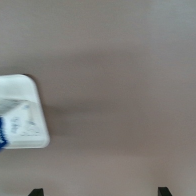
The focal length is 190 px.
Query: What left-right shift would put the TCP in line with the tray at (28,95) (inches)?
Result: left: 8.5 in
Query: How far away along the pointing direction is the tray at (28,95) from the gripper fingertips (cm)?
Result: 36.9 cm
